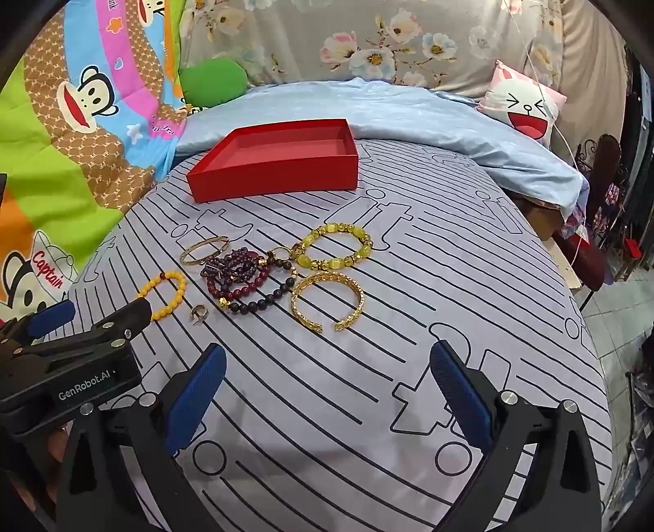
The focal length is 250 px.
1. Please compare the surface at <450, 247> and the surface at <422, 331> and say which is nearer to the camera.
The surface at <422, 331>, I think.
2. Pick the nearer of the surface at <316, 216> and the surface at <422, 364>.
Going with the surface at <422, 364>.
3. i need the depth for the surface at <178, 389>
Depth: 7.1 cm.
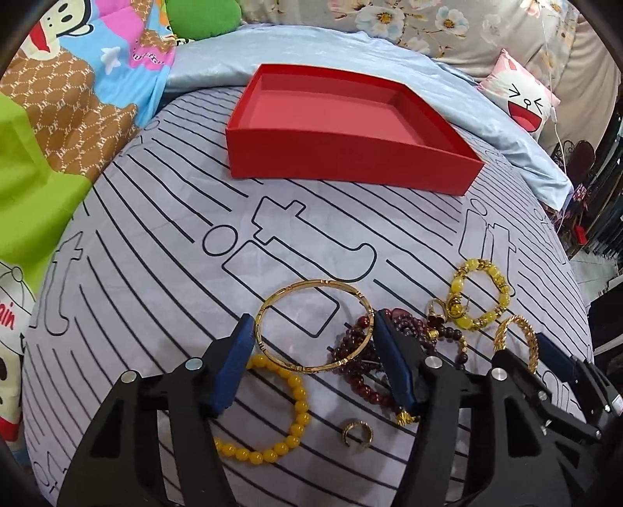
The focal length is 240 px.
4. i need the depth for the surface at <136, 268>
Depth: 13.6 cm.
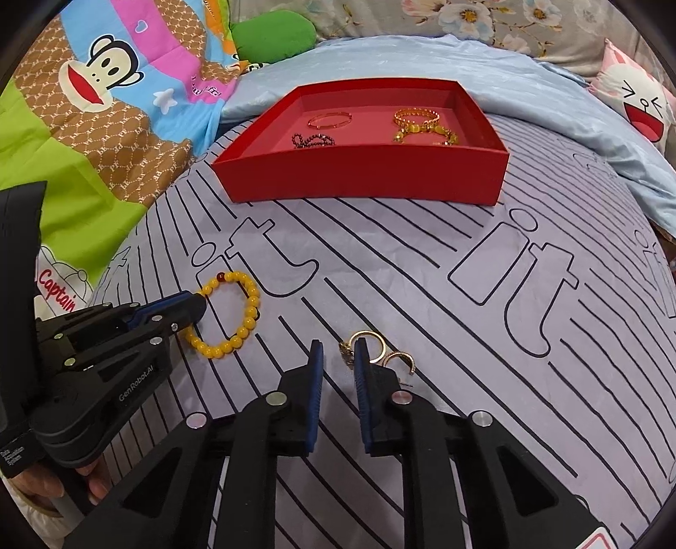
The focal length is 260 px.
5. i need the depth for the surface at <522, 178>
Depth: 19.2 cm.
